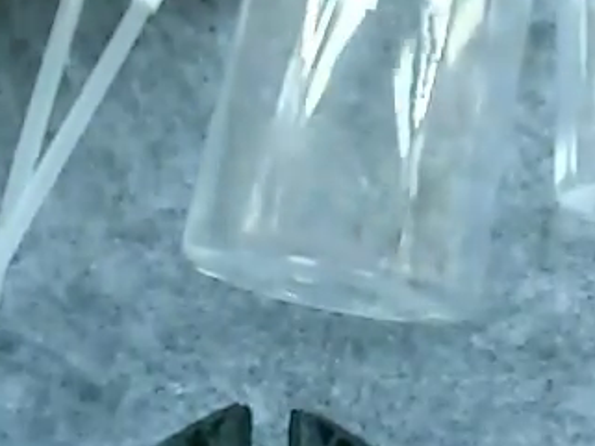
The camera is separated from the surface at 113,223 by 13.7 centimetres.
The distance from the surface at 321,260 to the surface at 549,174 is 4.2 centimetres.
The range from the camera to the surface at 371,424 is 13.3 centimetres.
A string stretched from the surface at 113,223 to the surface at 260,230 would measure 2.4 centimetres.
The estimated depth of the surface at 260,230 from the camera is 13.8 centimetres.
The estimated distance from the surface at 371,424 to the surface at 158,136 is 5.9 centimetres.
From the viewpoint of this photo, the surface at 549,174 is 14.2 centimetres away.
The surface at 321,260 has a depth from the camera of 13.5 centimetres.
